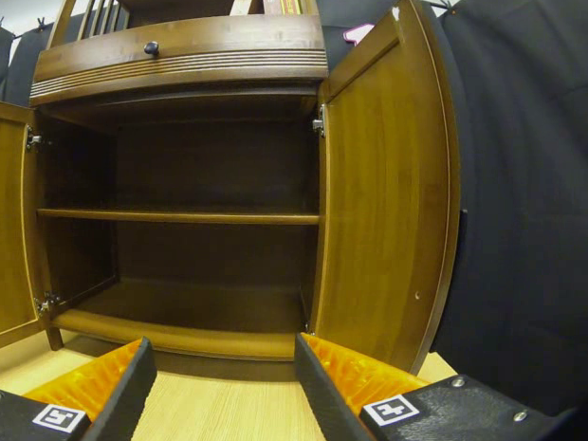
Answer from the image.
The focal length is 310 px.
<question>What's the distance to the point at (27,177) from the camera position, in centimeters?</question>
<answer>41.5cm from the camera.</answer>
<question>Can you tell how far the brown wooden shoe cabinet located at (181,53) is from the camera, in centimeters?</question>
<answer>Somewhere near 41.3cm.</answer>
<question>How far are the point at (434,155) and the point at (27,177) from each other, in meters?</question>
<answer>Approximately 0.646m.</answer>
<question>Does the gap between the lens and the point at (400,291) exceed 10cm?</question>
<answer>Yes</answer>
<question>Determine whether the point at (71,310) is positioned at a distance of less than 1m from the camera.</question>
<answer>Yes</answer>
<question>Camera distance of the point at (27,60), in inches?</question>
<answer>Its depth is about 30.9in.</answer>
